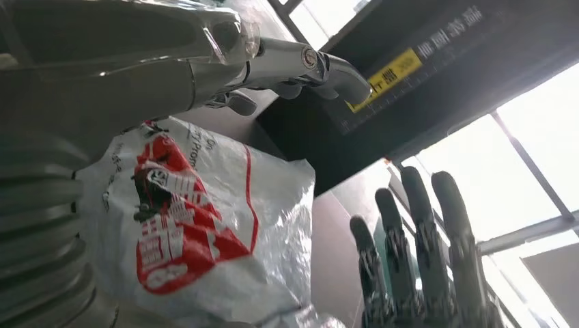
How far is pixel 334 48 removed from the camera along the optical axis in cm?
34.9

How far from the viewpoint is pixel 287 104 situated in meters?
0.397

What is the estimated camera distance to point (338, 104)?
0.369m
